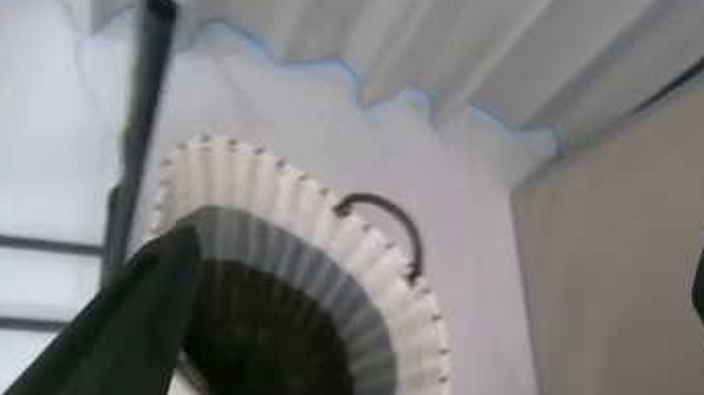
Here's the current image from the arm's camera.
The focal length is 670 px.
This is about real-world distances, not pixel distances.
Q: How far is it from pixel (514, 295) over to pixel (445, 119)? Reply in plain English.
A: Approximately 0.45 meters.
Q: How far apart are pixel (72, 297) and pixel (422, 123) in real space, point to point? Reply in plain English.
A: That's roughly 0.87 meters.
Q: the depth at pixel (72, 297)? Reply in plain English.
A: Roughly 1.14 meters from the viewpoint.
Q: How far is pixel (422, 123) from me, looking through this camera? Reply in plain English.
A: Looks like 1.62 meters.
